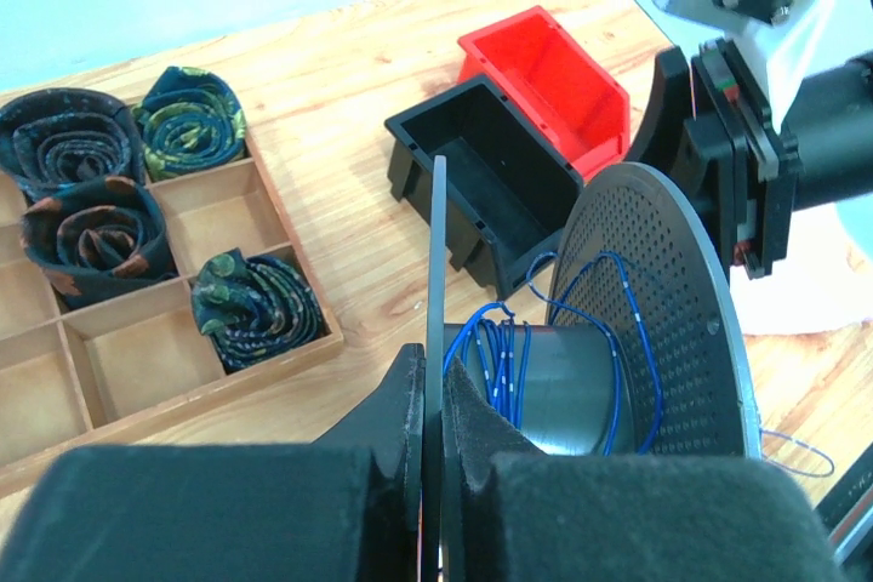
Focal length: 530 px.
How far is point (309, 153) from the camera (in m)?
0.51
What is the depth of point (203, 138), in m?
0.44
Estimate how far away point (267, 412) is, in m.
0.41
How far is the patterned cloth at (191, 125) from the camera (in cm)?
44.4
